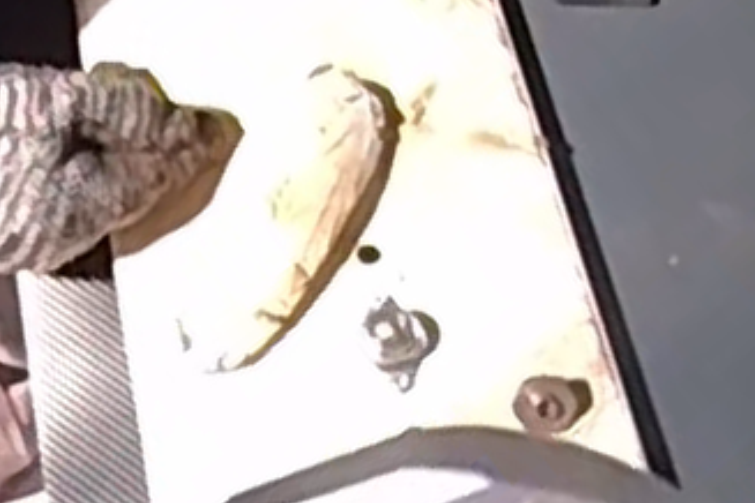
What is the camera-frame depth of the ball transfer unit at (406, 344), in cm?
68.1
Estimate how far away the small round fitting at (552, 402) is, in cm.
67.1
